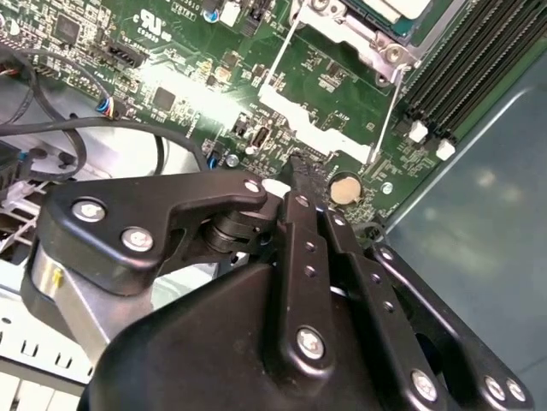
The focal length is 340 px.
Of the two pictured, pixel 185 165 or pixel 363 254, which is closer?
pixel 363 254

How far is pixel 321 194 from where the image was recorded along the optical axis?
14.5cm

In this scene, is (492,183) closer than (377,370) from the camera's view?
No

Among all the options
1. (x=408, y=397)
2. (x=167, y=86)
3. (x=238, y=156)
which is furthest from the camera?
(x=238, y=156)

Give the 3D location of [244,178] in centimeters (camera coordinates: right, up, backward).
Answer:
(-0.9, 0.9, -11.7)

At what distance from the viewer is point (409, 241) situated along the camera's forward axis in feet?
0.673

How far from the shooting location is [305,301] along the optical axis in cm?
7.2

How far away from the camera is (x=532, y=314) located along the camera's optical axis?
0.125 metres

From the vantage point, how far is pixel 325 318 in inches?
2.76

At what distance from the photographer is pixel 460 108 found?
18.9 cm

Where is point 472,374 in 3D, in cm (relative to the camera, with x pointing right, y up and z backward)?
(4.9, -4.1, -8.1)

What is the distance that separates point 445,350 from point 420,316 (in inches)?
0.47

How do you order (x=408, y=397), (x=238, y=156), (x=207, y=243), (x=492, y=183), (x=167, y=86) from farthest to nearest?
(x=238, y=156), (x=167, y=86), (x=492, y=183), (x=207, y=243), (x=408, y=397)

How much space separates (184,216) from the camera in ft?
0.297

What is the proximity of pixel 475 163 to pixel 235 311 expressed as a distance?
0.567 ft

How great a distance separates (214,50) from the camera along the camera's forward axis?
0.594 feet

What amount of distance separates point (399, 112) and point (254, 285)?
0.155m

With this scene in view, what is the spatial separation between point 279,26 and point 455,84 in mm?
100

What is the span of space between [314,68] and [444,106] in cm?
7.6

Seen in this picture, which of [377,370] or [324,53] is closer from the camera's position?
[377,370]

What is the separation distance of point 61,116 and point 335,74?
0.526ft

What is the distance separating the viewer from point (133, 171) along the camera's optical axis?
0.771ft

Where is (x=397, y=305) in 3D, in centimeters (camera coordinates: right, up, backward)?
(3.2, -2.6, -8.7)
